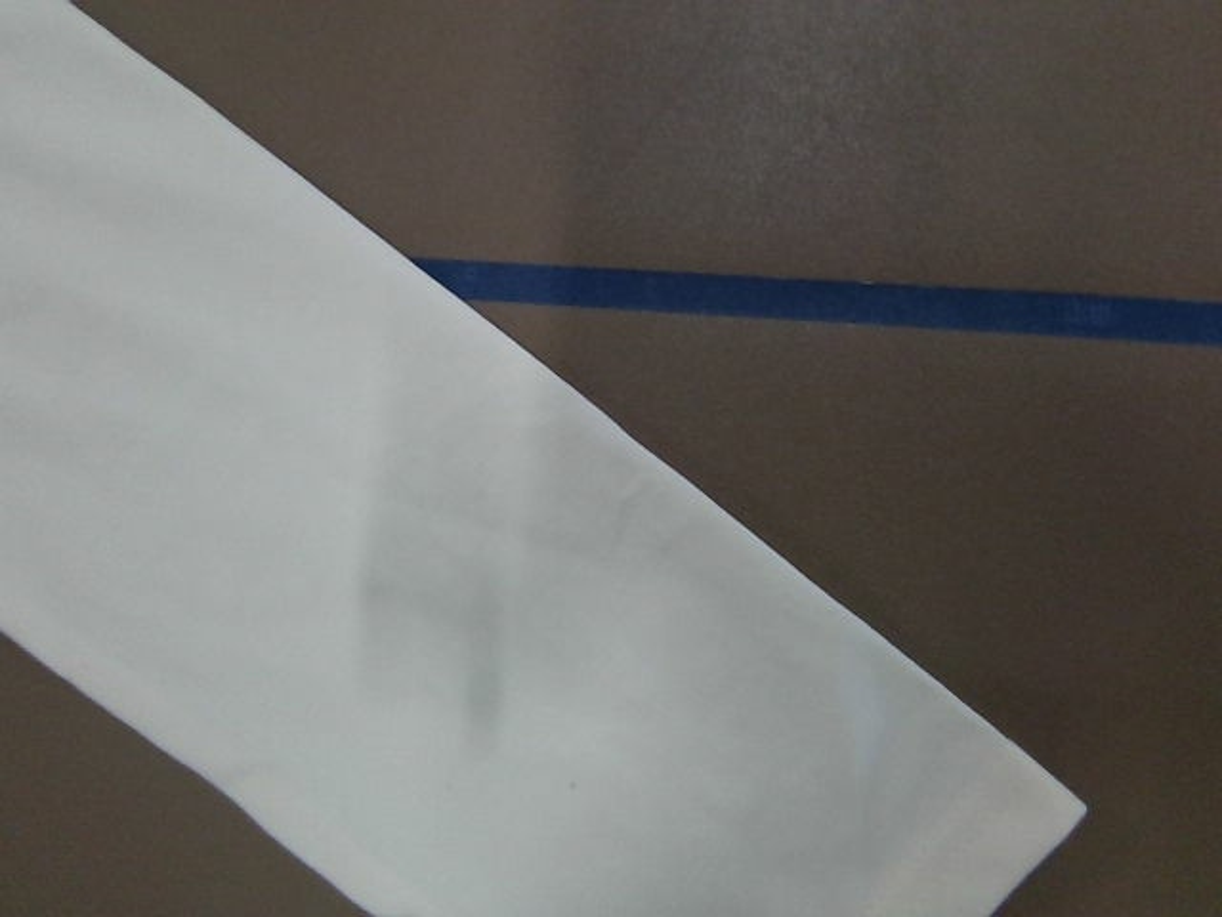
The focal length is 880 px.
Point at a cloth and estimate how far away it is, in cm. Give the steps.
Pixel: (319, 533)
Endpoints: (236, 801), (560, 382)
Span in pixels = √((560 − 236)² + (801 − 382)²) = 530 px
True span ≈ 12.9 cm
Depth = focal length × true span / span in pixels = 880 × 12.9 / 530 = 21.4 cm
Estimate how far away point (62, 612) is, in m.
0.225
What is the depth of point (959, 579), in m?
0.201
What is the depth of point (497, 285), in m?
0.220
